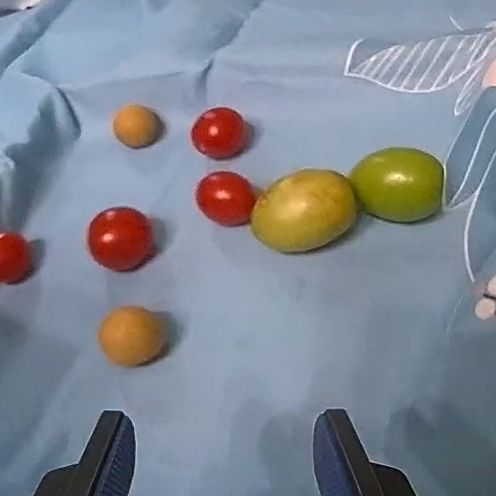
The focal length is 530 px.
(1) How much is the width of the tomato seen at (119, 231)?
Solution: 3.2 cm
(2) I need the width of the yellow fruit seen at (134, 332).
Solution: 2.8 cm
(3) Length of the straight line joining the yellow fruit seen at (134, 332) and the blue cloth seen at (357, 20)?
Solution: 27.3 cm
